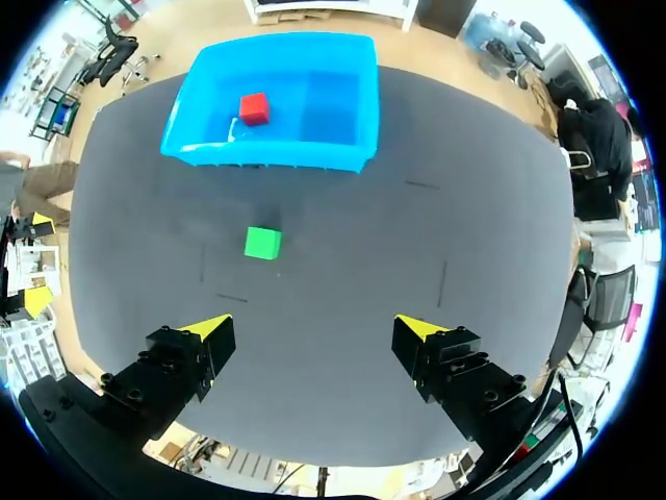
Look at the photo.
From the lens, pixel 241,175 is about 248 millimetres away.
From the lens, pixel 302,177 is about 245 millimetres away.
From the lens, pixel 402,403 is about 239 millimetres away.
From the lens, pixel 382,197 is about 241 millimetres away.
From the lens, pixel 461,177 is about 235 millimetres away.
